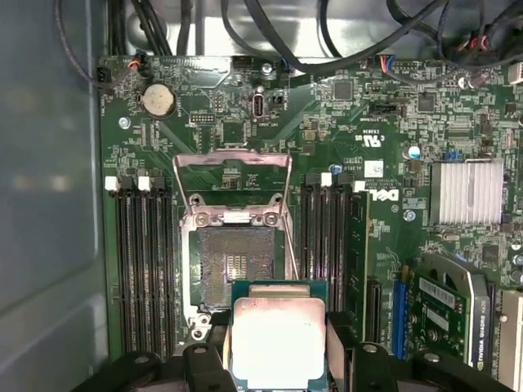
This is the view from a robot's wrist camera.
The true width of the finned heatsink @ x=467, y=188 is five centimetres.
The distance from the camera to the finned heatsink @ x=467, y=188 is twenty-two centimetres.
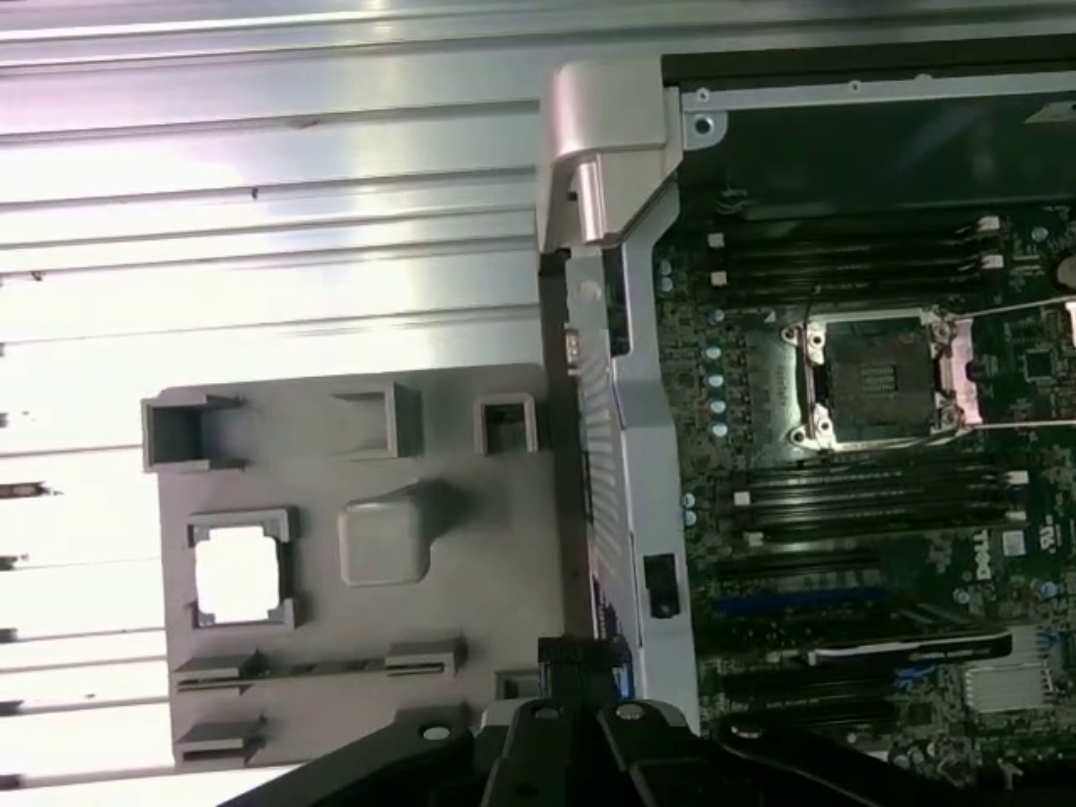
The true width of the cpu socket is nine centimetres.
The distance from the camera to the cpu socket is thirty-six centimetres.
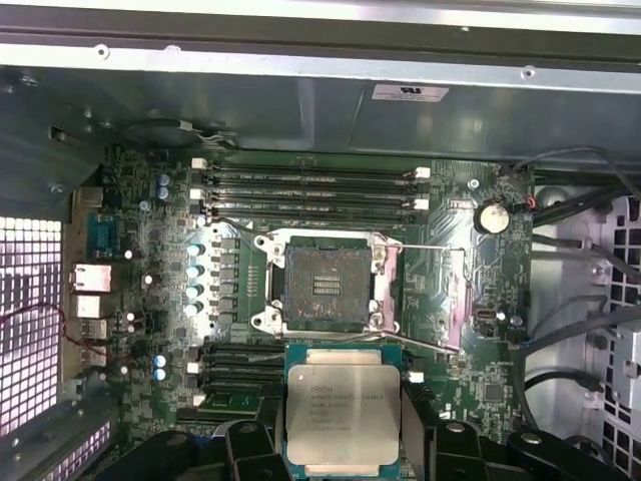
The distance from the camera to the cpu socket @ x=328, y=278 is twenty-eight centimetres.
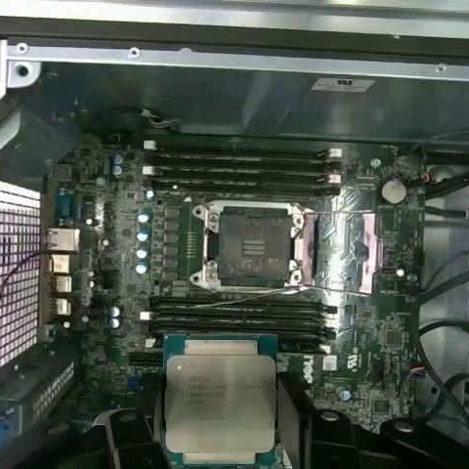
The distance from the camera to the cpu socket is thirty-two centimetres.
